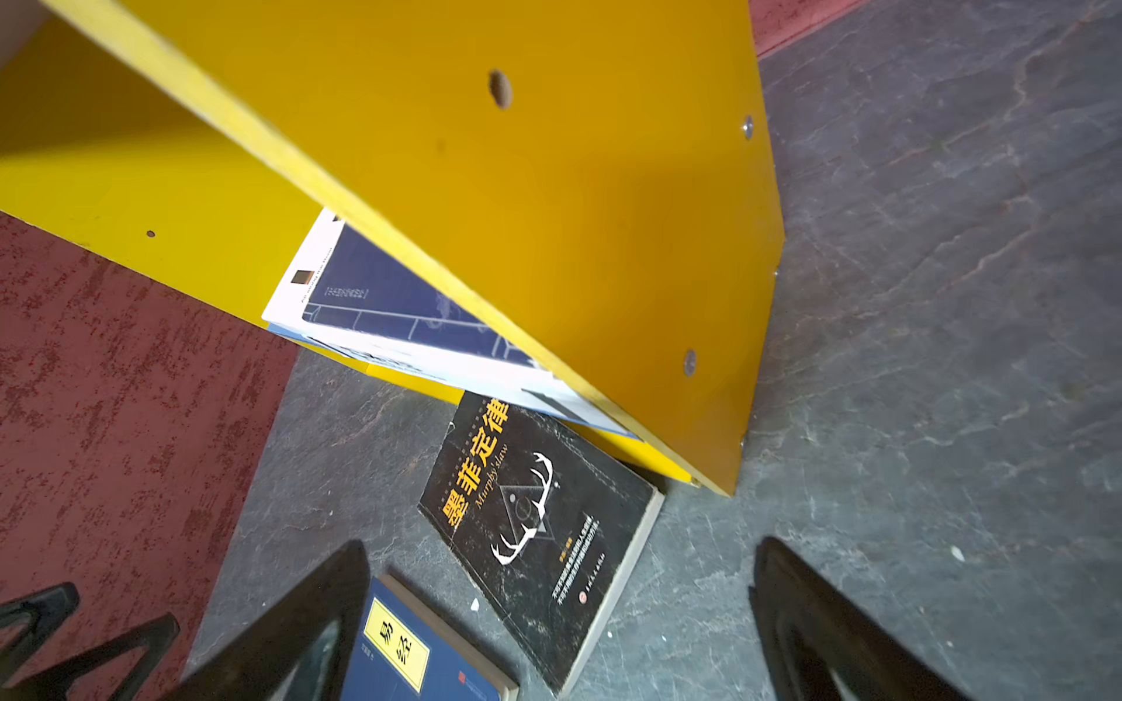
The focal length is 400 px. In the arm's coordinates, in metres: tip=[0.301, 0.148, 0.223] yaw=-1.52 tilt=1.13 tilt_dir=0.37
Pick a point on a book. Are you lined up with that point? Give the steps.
Book: at (539, 512)
Spot straight below the gripper: (741, 590)
Error right in the image ≈ -0.134 m
Error up in the image ≈ 0.053 m
Image right, in the arm's axes = (cos(yaw), sin(yaw)) = (cos(-1.52), sin(-1.52)) = (0.051, -0.999)
Image up, in the arm's axes = (-sin(yaw), cos(yaw)) = (0.999, 0.051)
Move = error right × image right + error up × image up = -0.134 × (0.051, -0.999) + 0.053 × (0.999, 0.051) = (0.046, 0.137) m
Goal = tip + move = (0.301, 0.148) + (0.046, 0.137) = (0.347, 0.285) m
Length of the move = √(0.046² + 0.137²) = 0.145 m
Lined up (within 0.02 m)? 0.145 ≥ 0.02, so no
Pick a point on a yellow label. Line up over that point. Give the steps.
Yellow label: at (407, 653)
Spot straight below the gripper: (741, 590)
Error right in the image ≈ -0.273 m
Error up in the image ≈ -0.038 m
Image right, in the arm's axes = (cos(yaw), sin(yaw)) = (cos(-1.52), sin(-1.52)) = (0.051, -0.999)
Image up, in the arm's axes = (-sin(yaw), cos(yaw)) = (0.999, 0.051)
Move = error right × image right + error up × image up = -0.273 × (0.051, -0.999) + (-0.038) × (0.999, 0.051) = (-0.052, 0.271) m
Goal = tip + move = (0.301, 0.148) + (-0.052, 0.271) = (0.249, 0.419) m
Length of the move = √((-0.052)² + 0.271²) = 0.276 m
Already lined up (within 0.02 m)? 0.276 ≥ 0.02, so no
